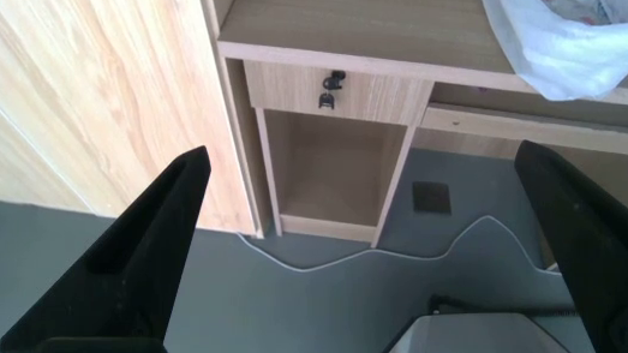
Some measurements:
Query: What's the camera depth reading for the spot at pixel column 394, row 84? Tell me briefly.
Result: Roughly 60.6 centimeters from the viewpoint.
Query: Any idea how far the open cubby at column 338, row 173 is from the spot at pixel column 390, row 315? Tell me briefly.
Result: About 41.3 centimeters apart.
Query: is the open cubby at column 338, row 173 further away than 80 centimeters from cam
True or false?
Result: True
